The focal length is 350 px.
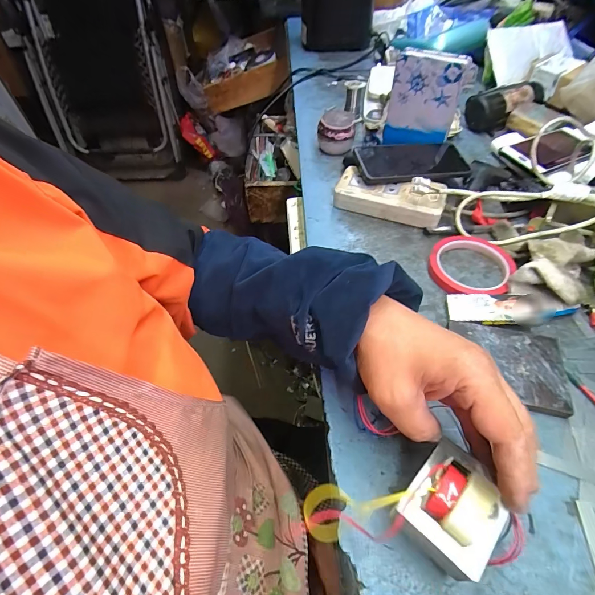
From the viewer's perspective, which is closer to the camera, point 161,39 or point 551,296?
point 551,296

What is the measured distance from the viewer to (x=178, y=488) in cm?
19.1

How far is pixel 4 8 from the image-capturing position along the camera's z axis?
152.2 cm

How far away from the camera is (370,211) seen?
49.4cm

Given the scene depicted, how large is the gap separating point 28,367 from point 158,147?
215.6cm

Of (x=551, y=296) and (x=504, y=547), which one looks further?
(x=551, y=296)

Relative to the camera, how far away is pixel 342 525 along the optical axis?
0.270 m

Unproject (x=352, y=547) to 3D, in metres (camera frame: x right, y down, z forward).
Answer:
(0.041, 0.188, 0.261)

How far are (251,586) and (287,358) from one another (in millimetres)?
970

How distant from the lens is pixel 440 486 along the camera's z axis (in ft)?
0.787

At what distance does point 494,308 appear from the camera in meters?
0.374

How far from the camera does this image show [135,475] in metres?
0.176

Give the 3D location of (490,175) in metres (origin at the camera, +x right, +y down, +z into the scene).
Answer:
(0.285, -0.179, 0.512)

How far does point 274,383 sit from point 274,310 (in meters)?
0.993

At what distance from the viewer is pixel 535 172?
498 mm

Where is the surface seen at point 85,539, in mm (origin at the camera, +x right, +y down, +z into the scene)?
(-88, 100, 144)

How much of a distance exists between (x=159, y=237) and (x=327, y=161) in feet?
1.288

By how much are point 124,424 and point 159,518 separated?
5.0cm

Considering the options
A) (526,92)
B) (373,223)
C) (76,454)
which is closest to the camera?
(76,454)

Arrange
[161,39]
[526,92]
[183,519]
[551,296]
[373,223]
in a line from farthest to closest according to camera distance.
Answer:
[161,39] → [526,92] → [373,223] → [551,296] → [183,519]

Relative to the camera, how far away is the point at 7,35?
1.580 m

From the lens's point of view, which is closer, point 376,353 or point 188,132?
point 376,353

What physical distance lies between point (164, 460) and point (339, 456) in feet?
0.533
